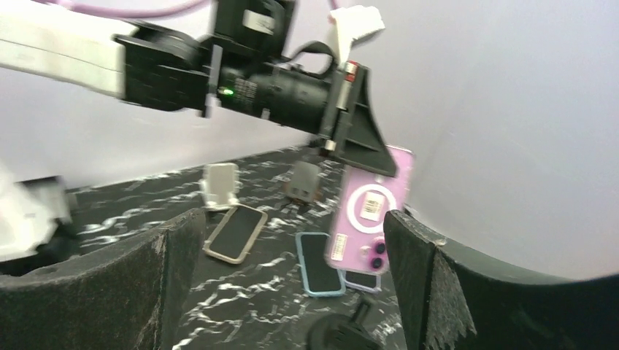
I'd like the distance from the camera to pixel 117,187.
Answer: 0.700 m
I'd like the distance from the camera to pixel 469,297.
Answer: 0.074 m
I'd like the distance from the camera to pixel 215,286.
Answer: 0.564 m
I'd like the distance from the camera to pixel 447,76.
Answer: 0.727 m
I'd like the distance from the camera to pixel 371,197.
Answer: 0.351 m
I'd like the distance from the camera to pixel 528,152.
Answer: 0.631 m
